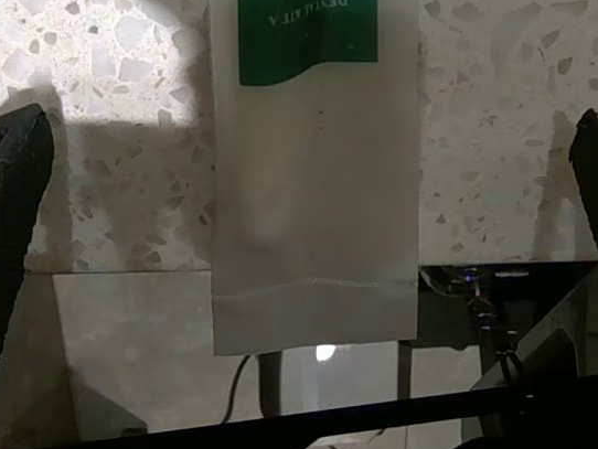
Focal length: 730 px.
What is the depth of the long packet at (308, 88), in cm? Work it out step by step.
Physical size ≈ 3.8 cm
Edges: (213, 88), (420, 88)
Size in the image = 420 - 213 = 207 px
Depth = focal length · physical size / size in the image = 730 · 3.8 / 207 = 13.4 cm
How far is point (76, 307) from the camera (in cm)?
115.5
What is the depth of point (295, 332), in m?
0.149
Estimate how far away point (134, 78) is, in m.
0.133
